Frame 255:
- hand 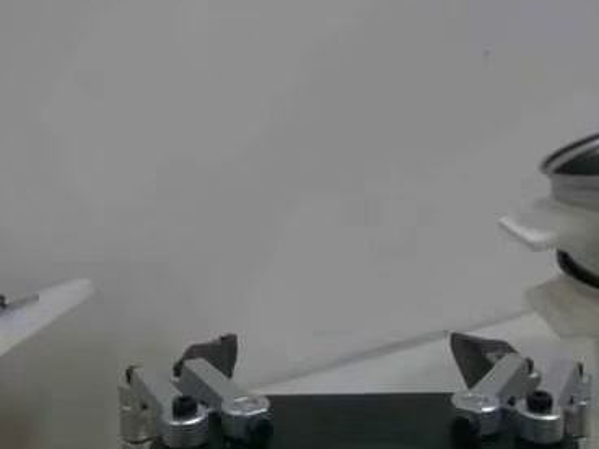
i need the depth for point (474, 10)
61.2 centimetres
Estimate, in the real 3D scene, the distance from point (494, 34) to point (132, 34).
42.7 centimetres
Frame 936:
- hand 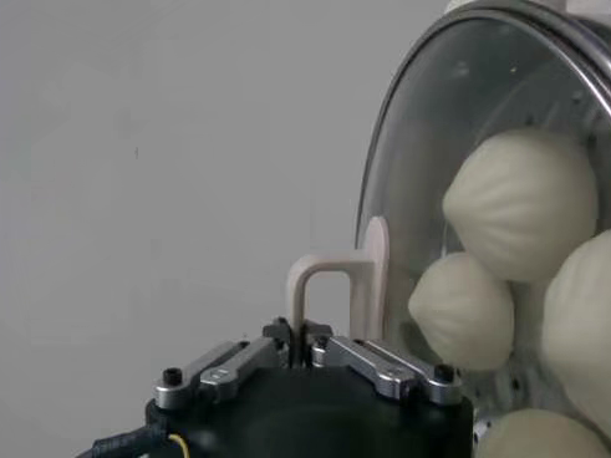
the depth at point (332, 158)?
51.4 centimetres
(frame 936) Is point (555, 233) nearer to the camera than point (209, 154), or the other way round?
point (555, 233)
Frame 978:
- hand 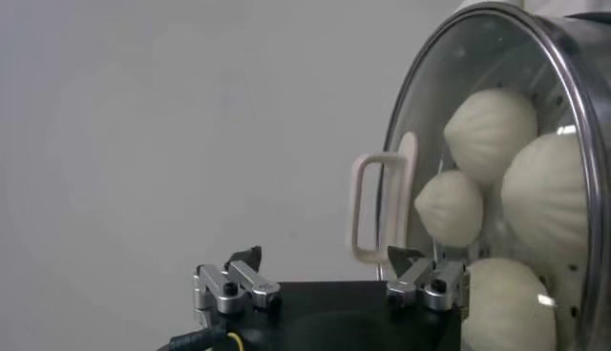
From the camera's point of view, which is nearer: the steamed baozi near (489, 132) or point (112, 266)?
the steamed baozi near (489, 132)
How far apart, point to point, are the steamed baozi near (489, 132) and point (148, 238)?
55.5 centimetres
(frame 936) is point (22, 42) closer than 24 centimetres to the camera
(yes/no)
no
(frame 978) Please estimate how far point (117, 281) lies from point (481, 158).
61.3 centimetres
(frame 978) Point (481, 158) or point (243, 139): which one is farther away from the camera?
point (243, 139)
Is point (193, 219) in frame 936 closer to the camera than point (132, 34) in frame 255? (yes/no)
yes
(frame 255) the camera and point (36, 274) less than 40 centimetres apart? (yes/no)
no
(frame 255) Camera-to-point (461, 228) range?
66.0 centimetres
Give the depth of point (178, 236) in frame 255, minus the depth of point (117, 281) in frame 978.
11.8 centimetres
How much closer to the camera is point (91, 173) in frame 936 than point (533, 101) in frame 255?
12.5 centimetres
